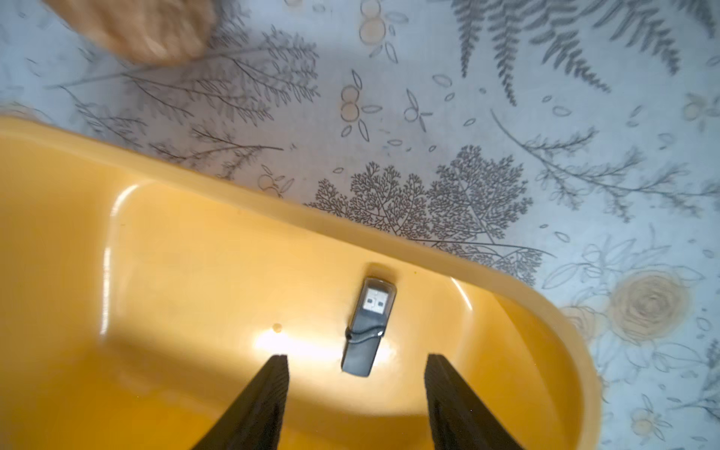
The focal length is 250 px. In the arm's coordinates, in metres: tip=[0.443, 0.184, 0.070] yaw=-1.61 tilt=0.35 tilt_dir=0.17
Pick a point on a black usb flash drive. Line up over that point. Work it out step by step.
Black usb flash drive: pixel (363, 333)
Spot straight below the gripper: (364, 314)
Error right in the picture ≈ 0.000 m
Error up in the picture ≈ -0.010 m
Picture right, in the arm's axes = (cos(yaw), sin(yaw)) = (cos(-1.61), sin(-1.61)) = (-0.039, -0.999)
Picture up, in the arm's axes = (-sin(yaw), cos(yaw)) = (0.999, -0.039)
Move = error right × picture right + error up × picture up = 0.000 × (-0.039, -0.999) + (-0.010) × (0.999, -0.039) = (-0.010, 0.000) m
New position = tip + move = (0.443, 0.184) + (-0.010, 0.000) = (0.433, 0.184) m
Distance to move = √((-0.010)² + 0.000²) = 0.010 m
Lined up already (within 0.02 m)? 0.010 < 0.02, so yes
